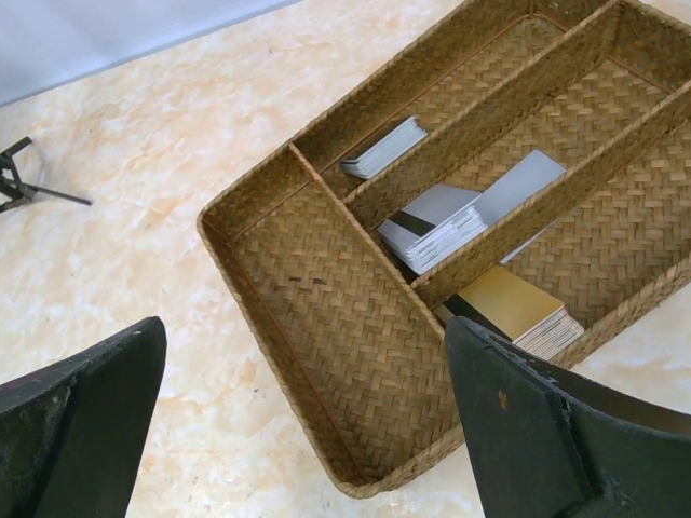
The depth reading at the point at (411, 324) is 352 mm.
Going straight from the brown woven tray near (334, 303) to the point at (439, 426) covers 122 mm.
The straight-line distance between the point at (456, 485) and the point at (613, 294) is 164 mm.
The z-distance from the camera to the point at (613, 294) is 321 mm.
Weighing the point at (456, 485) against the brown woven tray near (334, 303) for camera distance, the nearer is the point at (456, 485).
